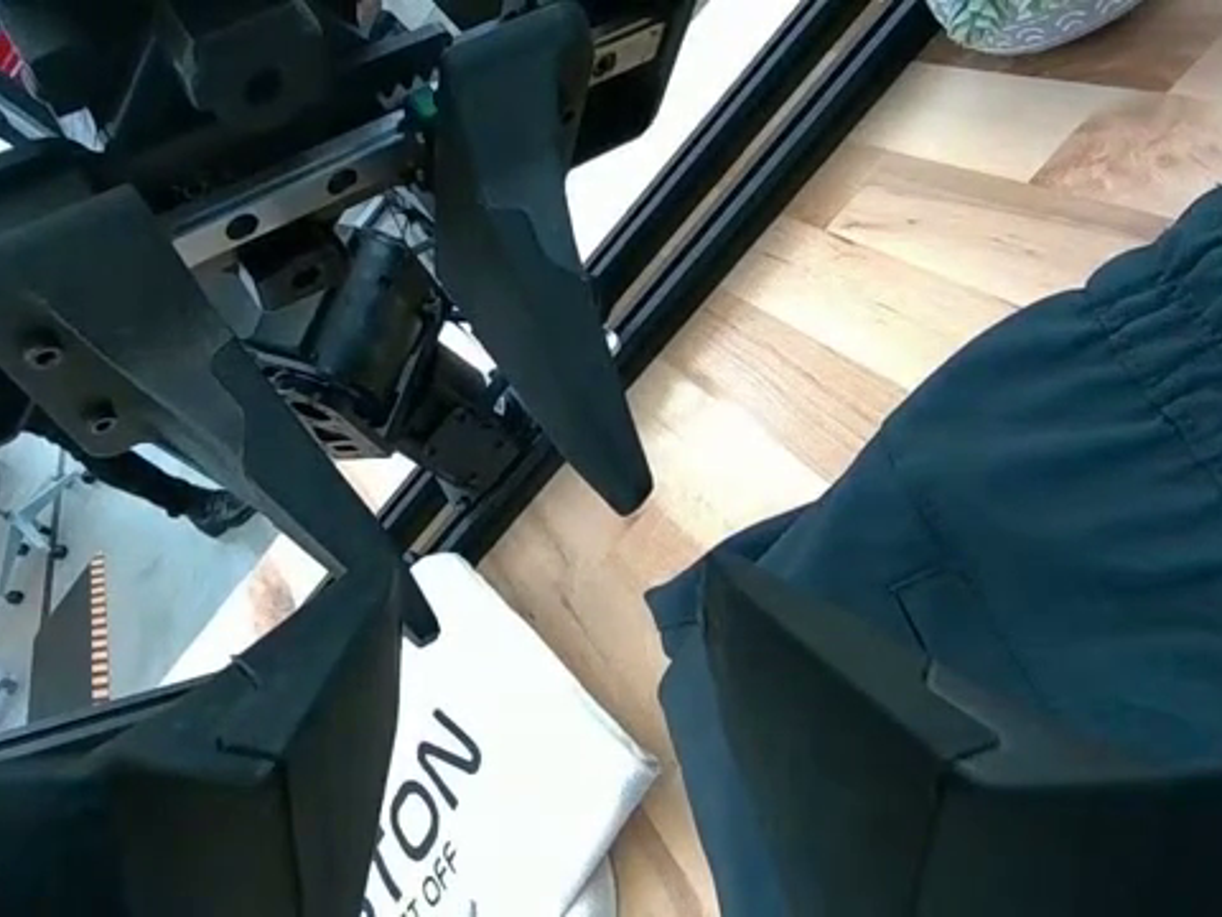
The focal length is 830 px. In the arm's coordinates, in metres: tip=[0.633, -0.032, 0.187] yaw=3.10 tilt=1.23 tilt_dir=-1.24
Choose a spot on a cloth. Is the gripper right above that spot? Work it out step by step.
Cloth: pixel (1062, 523)
Where the gripper would land: (1067, 867)
Gap right in the picture ≈ 0.042 m
Gap up in the picture ≈ 0.052 m
Picture right, in the arm's axes = (cos(yaw), sin(yaw)) = (cos(3.10), sin(3.10)) = (-0.999, 0.042)
Picture up, in the arm's axes = (-sin(yaw), cos(yaw)) = (-0.042, -0.999)
Move = gap right × picture right + gap up × picture up = 0.042 × (-0.999, 0.042) + 0.052 × (-0.042, -0.999) = (-0.044, -0.050) m
Goal = tip + move = (0.633, -0.032) + (-0.044, -0.050) = (0.589, -0.082) m
Length of the move = √((-0.044)² + (-0.050)²) = 0.067 m
Lined up (within 0.02 m)? 0.067 ≥ 0.02, so no
